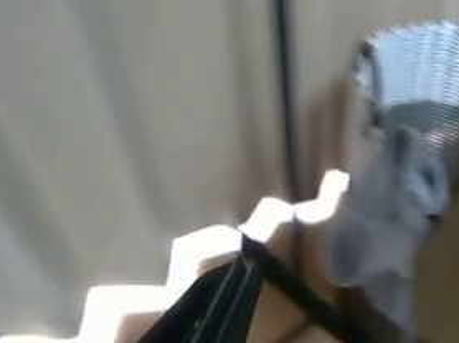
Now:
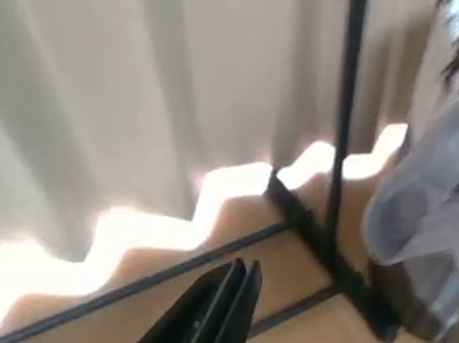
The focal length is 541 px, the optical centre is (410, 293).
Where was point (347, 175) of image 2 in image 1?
[304, 220]
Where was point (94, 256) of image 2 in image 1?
[87, 329]
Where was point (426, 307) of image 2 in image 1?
[387, 318]
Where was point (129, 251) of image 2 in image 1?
[124, 317]
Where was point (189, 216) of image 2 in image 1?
[163, 281]
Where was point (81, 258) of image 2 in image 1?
[75, 332]
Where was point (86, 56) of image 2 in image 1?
[65, 159]
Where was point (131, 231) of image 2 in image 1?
[116, 300]
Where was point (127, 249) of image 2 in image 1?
[122, 315]
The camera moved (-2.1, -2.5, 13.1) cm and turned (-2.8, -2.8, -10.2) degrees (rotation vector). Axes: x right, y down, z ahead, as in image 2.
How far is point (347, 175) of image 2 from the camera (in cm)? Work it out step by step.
Match in image 1: (304, 220)
Lens distortion: small
With the camera's turn undone = (304, 220) rotated by (2.8, 2.8, 10.2) degrees = (347, 178)
Parallax in y = 178 - 175 = 3 px, too small to triangulate
Depth by eye ~ 109.8 cm
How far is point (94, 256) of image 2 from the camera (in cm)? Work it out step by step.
Match in image 1: (87, 329)
Lens distortion: small
With the camera's turn undone = (87, 329) rotated by (2.8, 2.8, 10.2) degrees = (123, 248)
Parallax in x = 123 - 94 = 29 px
Pixels from centre = 123 - 410 = -287 px
Depth = (focal length * move right - pixels from centre * move ahead) / parallax = (541 * (-2.1) - (-287) * 13.1) / 29 = (-1136.1 - (-3759.7)) / 29 = 2623.6 / 29 = 90.5 cm
